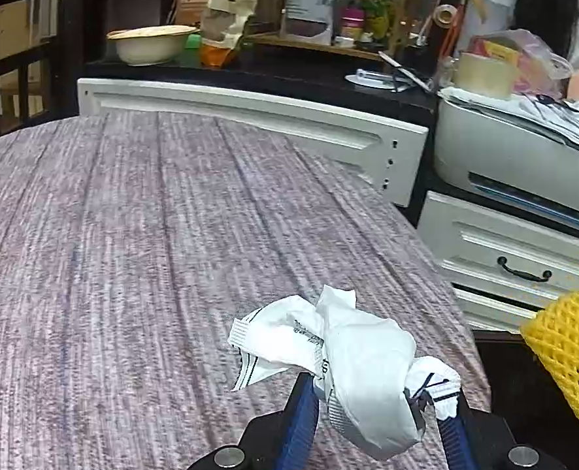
<question>What's the distance to the purple-grey tablecloth near <83, 267> from the camera position (inches)?</question>
<answer>11.2 inches</answer>
<question>need distance the crumpled white wrapper near <357, 358> to point <372, 175>
Report lengths in inches.</question>
<answer>22.9 inches</answer>
<question>I'd like the distance from the camera to the crumpled white wrapper near <357, 358>. Report lengths in inches.</question>
<answer>4.2 inches</answer>
<question>In terms of depth, which comes first from the camera: point <515, 81> or point <180, 102>?</question>
<answer>Point <515, 81></answer>
